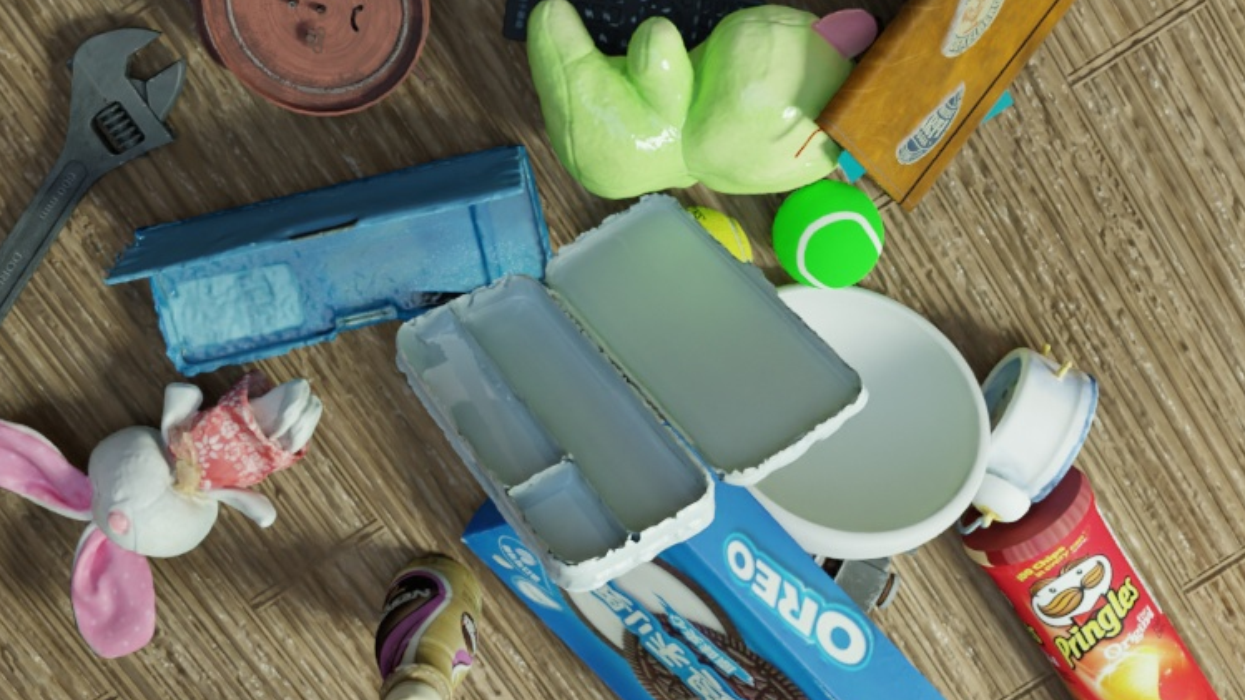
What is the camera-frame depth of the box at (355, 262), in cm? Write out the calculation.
Edges: (106, 282), (537, 182)
True span across the line of sight ≈ 24.8 cm
Span in the image = √((537 − 106)² + (282 − 182)²) = 442 px
Focal length ≈ 1530 px
Distance from the camera = focal length × true span ÷ span in the image = 1530 × 24.8 ÷ 442 = 85.8 cm
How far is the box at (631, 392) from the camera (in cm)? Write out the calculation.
Edges: (485, 493), (775, 287)
True span across the line of sight ≈ 18.6 cm
Span in the image = √((775 − 485)² + (493 − 287)²) = 356 px
Distance from the camera = focal length × true span ÷ span in the image = 1530 × 18.6 ÷ 356 = 79.9 cm
